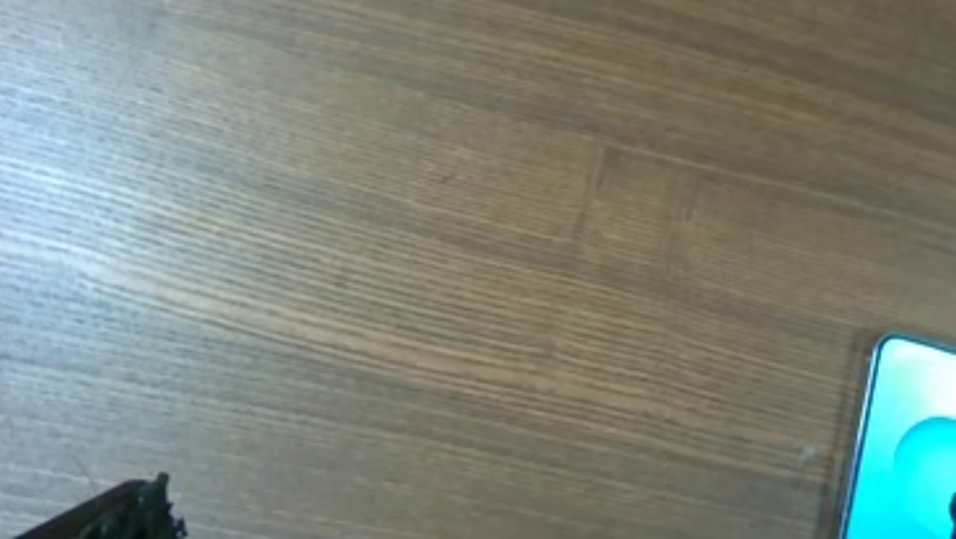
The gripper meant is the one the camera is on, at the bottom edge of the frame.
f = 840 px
**On which side, left or right, of the fingers is the phone?
[a] left
[b] right**
[b]

**Distance from the jaw tips to the phone along the approach axis?
[a] 1.6 inches
[b] 3.4 inches
[c] 7.4 inches
[d] 16.0 inches**
[c]

